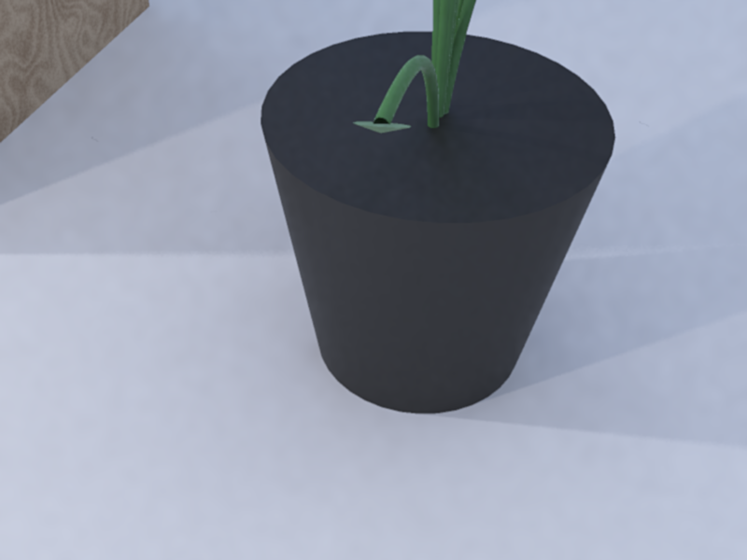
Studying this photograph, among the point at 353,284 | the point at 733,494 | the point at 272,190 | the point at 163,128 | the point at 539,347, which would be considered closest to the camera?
the point at 353,284

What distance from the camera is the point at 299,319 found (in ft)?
1.338

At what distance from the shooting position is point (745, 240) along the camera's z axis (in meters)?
0.458

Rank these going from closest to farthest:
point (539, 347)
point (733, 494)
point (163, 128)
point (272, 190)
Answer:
point (733, 494) < point (539, 347) < point (272, 190) < point (163, 128)

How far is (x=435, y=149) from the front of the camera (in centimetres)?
31.1

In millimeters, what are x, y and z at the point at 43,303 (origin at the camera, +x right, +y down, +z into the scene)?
(-145, 10, 411)

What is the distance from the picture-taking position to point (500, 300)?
320mm

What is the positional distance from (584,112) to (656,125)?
8.74 inches

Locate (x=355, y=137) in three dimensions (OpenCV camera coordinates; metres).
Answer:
(-0.006, -0.048, 0.315)

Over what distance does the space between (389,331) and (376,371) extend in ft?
0.093

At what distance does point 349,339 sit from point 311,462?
0.049 m

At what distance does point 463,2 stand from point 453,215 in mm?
75

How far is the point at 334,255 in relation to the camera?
0.312 metres

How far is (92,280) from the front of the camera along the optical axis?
423mm

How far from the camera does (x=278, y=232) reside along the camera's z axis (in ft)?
1.483

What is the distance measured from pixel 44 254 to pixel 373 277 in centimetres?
20.0

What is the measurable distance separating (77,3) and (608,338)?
0.360m

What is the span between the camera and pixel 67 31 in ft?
1.774

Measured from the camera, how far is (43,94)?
20.91 inches

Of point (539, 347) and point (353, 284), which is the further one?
point (539, 347)

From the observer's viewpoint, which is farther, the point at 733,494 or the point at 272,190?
the point at 272,190

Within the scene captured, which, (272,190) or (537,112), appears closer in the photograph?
(537,112)

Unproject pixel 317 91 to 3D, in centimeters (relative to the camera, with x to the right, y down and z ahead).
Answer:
(-2.0, -6.8, 33.6)
